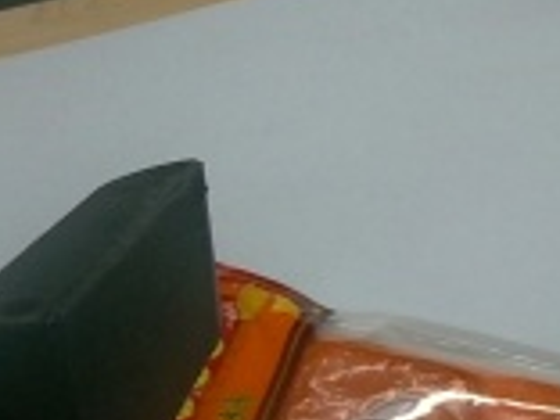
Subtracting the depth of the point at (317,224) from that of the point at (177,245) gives -21.6 centimeters.
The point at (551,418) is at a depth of 22.0 centimeters.
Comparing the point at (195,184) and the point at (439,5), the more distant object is the point at (439,5).
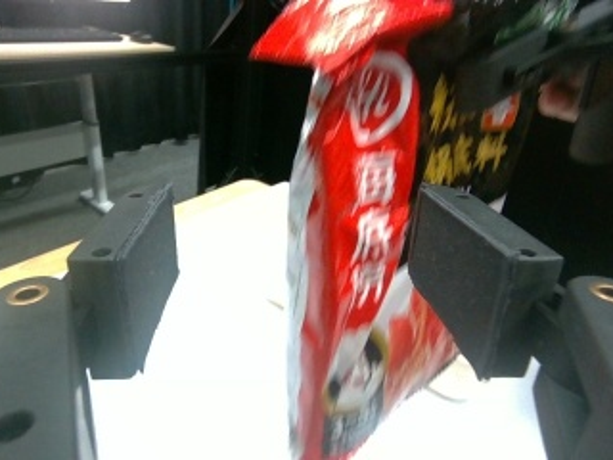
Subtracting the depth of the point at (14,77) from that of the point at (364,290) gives -77.1 centimeters.
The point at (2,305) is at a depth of 6.3 centimeters.
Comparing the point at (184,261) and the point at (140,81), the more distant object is the point at (140,81).
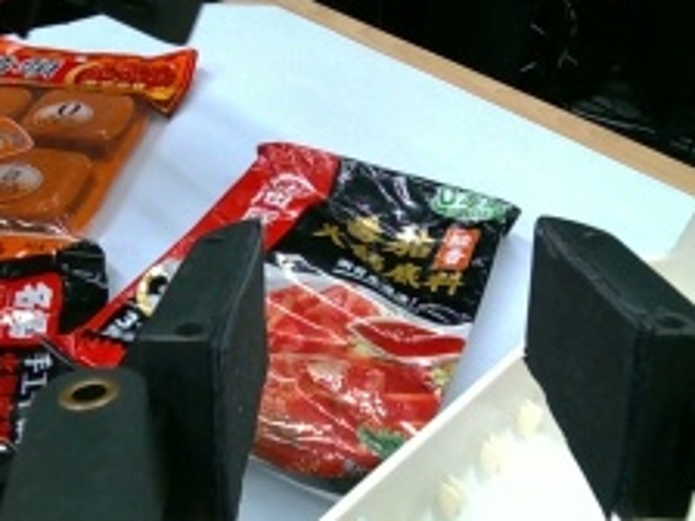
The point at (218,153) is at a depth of 43.4 centimeters.
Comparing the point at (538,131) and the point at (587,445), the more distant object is the point at (538,131).
